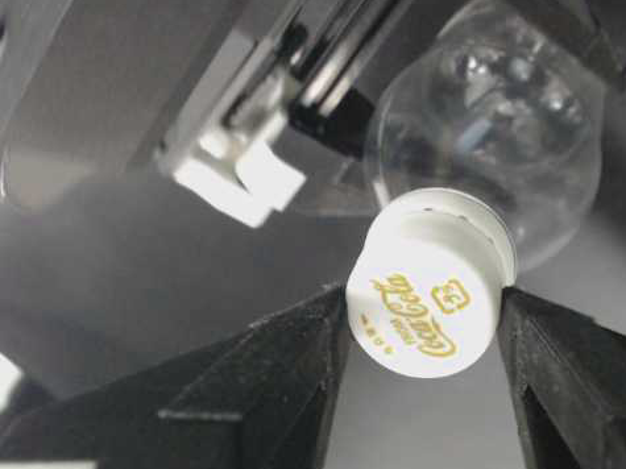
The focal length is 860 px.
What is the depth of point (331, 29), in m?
0.26
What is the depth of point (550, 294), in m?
0.37
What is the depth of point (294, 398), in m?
0.12
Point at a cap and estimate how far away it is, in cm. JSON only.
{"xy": [435, 266], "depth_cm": 15.6}
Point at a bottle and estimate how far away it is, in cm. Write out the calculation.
Location: (481, 161)
Edge pixels: (369, 128), (544, 261)
Size in the image = √((544 - 369)² + (261 - 128)²) = 220 px
Actual size ≈ 6.0 cm
Depth = focal length · actual size / size in the image = 860 · 6.0 / 220 = 23.5 cm
